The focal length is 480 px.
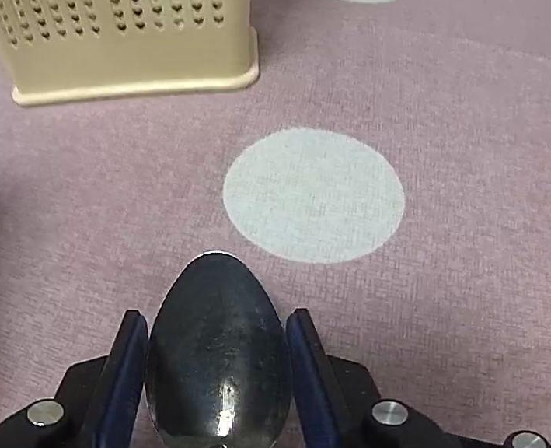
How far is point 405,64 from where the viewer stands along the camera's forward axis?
0.243 meters

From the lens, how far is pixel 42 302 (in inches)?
6.06

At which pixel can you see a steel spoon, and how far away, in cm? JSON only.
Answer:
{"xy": [220, 369], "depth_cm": 10.7}

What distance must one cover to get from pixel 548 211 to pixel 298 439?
5.43 inches

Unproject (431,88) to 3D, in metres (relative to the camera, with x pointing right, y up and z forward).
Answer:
(0.082, 0.068, 0.230)

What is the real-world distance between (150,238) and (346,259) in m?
0.072

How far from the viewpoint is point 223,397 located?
0.336ft

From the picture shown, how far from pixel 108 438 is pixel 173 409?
32 mm

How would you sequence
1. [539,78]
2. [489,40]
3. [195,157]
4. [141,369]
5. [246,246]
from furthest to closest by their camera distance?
[489,40] > [539,78] > [195,157] > [246,246] > [141,369]

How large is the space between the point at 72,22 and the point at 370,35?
0.165 metres

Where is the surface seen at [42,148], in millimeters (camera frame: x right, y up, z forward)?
(-108, 35, 203)

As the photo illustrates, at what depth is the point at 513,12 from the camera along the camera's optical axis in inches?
11.54

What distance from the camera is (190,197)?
0.184m

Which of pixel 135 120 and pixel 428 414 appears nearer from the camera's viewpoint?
pixel 428 414

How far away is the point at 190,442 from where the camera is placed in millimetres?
101

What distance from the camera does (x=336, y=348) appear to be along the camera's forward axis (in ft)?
0.482

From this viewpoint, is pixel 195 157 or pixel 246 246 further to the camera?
pixel 195 157

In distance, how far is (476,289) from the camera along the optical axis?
6.27 inches
